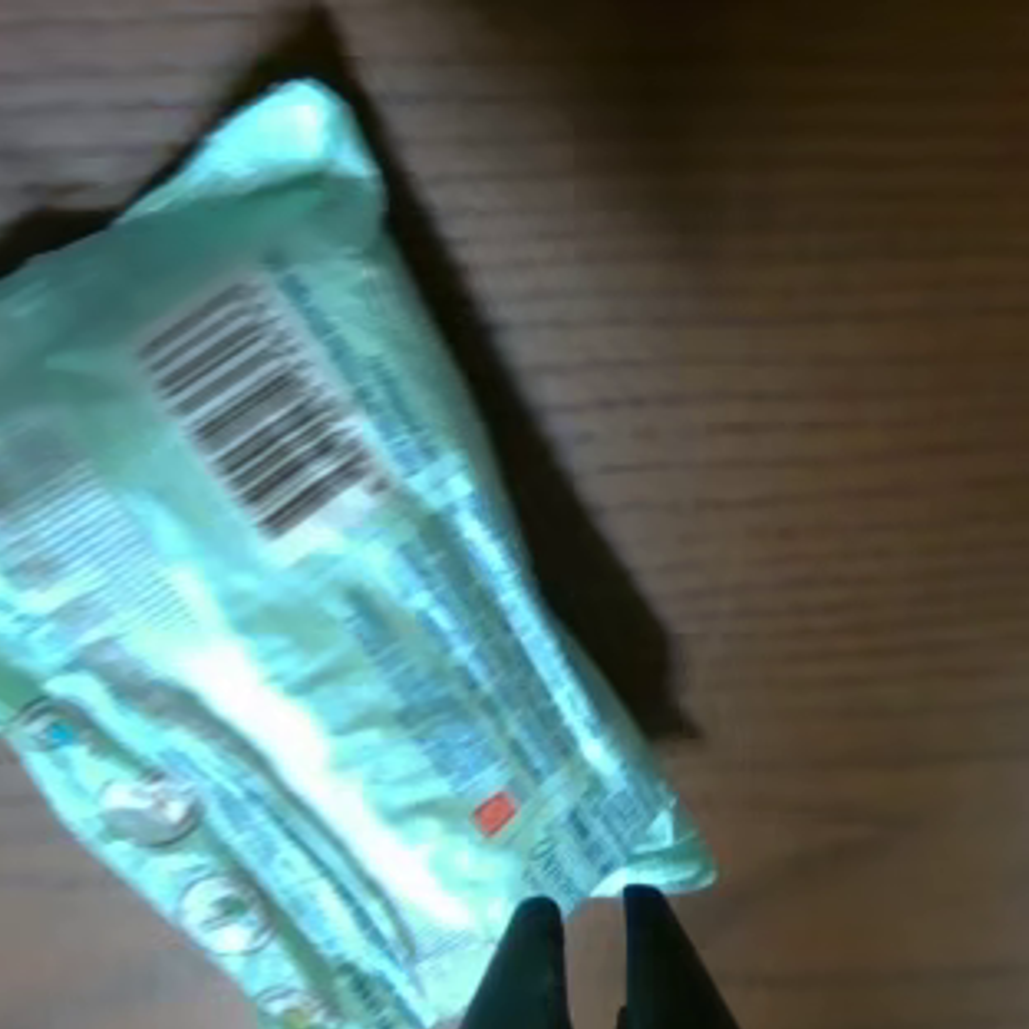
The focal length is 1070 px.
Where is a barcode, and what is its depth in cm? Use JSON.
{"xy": [225, 364], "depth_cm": 10.6}
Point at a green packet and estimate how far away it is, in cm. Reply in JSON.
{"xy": [136, 549], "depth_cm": 10.7}
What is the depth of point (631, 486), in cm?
14.7
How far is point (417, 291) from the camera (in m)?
0.13
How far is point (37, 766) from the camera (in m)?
0.12
